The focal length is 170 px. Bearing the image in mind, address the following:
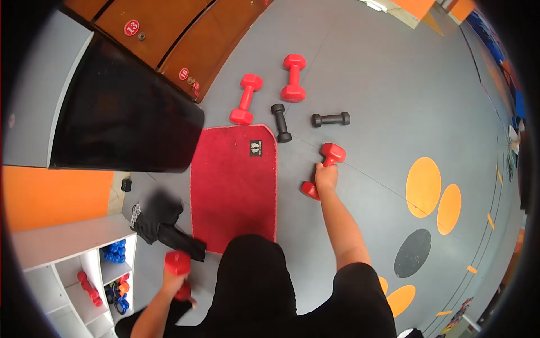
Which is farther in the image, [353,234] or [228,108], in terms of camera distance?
[228,108]

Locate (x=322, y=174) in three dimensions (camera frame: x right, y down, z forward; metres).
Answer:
(0.178, 0.015, 0.549)

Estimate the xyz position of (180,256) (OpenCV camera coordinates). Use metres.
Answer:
(-0.269, 0.264, 0.433)

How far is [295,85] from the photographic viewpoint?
59.8 centimetres

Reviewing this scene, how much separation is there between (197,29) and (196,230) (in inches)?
32.67

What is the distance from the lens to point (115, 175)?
67.3cm

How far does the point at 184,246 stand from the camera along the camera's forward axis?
68.8cm

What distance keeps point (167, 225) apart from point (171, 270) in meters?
0.358

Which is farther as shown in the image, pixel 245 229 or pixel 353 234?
pixel 245 229

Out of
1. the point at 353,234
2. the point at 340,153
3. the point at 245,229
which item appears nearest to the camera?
the point at 353,234

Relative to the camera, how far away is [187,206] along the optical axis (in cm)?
71.0

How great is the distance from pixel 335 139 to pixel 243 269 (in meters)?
0.569

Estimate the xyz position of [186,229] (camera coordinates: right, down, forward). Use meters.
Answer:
(-0.382, 0.280, 0.716)

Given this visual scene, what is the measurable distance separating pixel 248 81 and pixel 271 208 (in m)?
0.505

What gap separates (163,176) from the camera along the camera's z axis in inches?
29.05

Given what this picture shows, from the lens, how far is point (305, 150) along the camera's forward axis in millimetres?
668

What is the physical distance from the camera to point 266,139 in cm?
66.7

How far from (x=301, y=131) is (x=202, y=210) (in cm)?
53.5

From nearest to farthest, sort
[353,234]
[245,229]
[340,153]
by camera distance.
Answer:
[353,234], [340,153], [245,229]

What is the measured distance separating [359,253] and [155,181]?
90.0cm

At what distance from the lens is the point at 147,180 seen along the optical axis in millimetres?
750

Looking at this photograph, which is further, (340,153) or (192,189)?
(192,189)

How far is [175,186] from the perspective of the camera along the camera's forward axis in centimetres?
72.2
